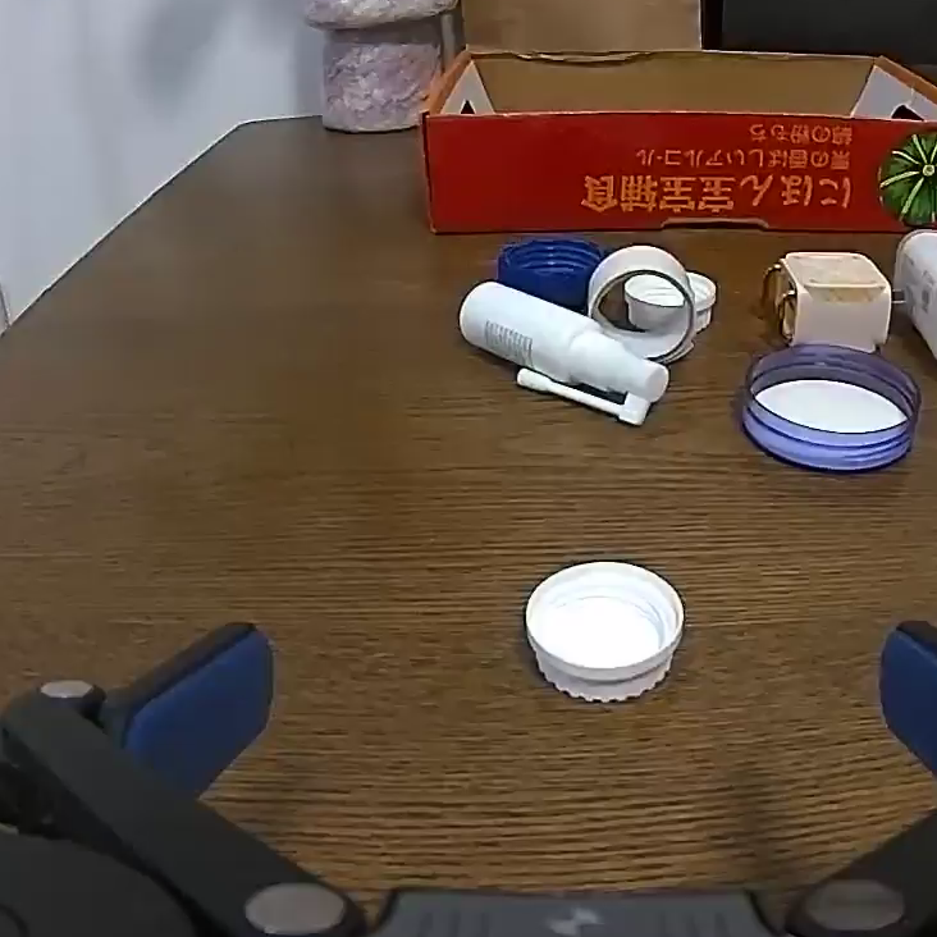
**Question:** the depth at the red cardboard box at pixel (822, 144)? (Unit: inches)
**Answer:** 20.2 in.

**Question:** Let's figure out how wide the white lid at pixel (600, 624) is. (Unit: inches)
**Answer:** 1.6 in.

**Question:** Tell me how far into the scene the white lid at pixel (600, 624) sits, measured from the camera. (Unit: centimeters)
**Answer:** 24.4 cm.

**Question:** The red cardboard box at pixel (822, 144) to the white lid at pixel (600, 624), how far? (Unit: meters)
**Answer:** 0.360 m.

